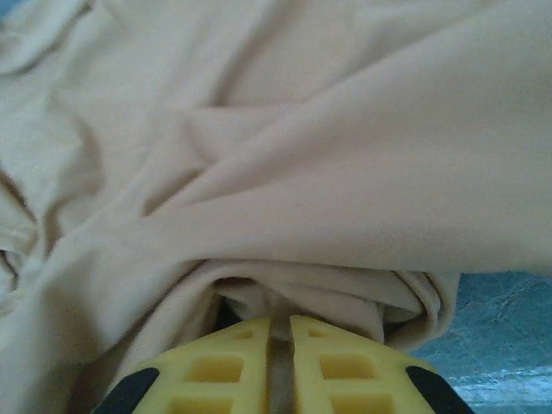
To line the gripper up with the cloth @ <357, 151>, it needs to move 2.5 cm to the right.
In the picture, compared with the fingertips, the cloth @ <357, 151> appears higher.
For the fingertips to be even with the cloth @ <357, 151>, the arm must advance 3.7 cm.
